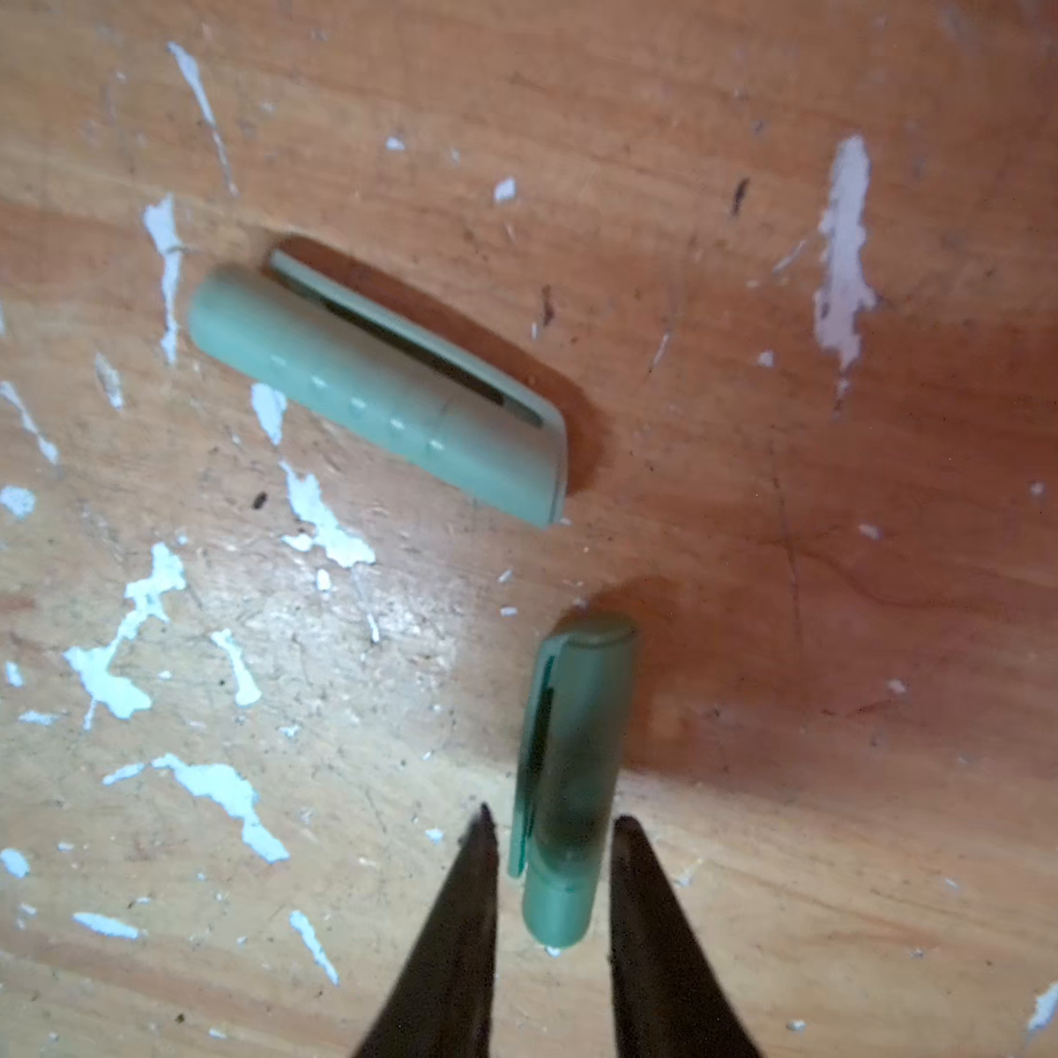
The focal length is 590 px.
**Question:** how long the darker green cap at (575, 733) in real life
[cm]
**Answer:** 5.7

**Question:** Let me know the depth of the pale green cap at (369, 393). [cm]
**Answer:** 8.4

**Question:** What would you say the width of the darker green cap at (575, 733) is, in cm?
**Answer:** 1.8

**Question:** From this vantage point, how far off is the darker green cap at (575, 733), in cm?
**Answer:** 9.5

